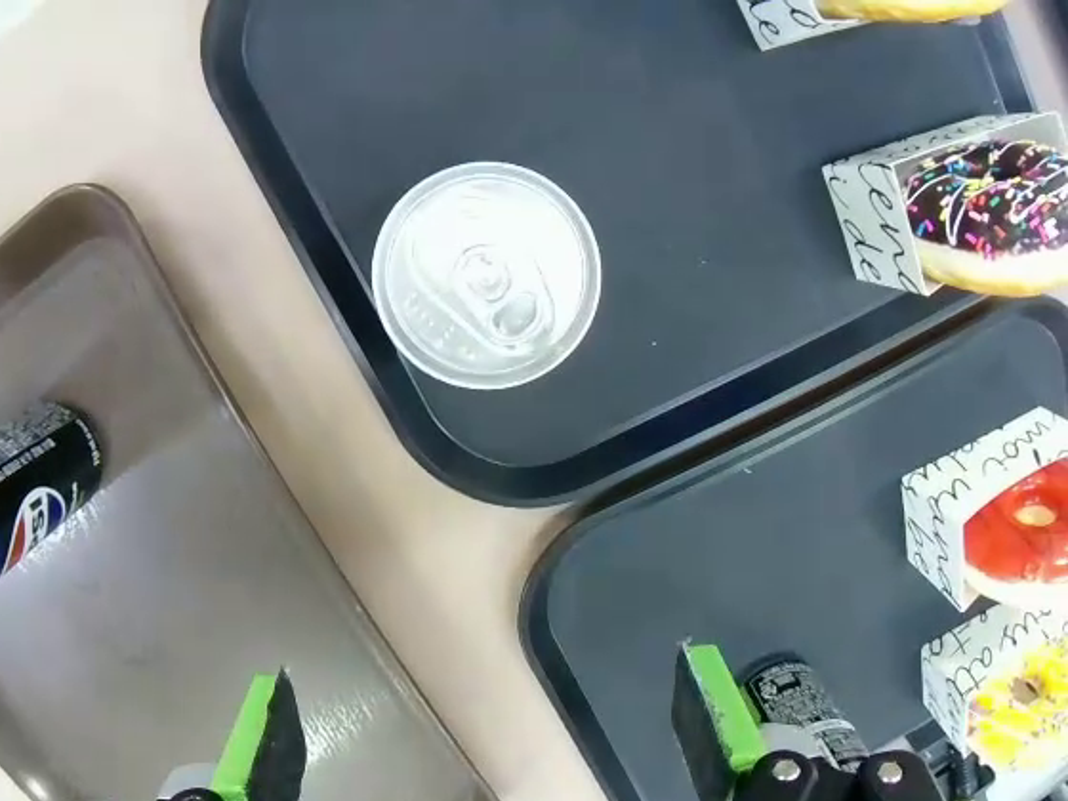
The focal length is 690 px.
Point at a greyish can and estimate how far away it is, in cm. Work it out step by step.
Pixel: (487, 277)
Opposite edges: (372, 276), (599, 276)
Apparent size = 599 − 372 = 227 px
True size ≈ 5.0 cm
Distance = focal length × true size ÷ apparent size = 690 × 5.0 ÷ 227 = 15.2 cm
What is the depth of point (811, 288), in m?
0.259
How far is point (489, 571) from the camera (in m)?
0.309
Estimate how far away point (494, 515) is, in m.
0.299
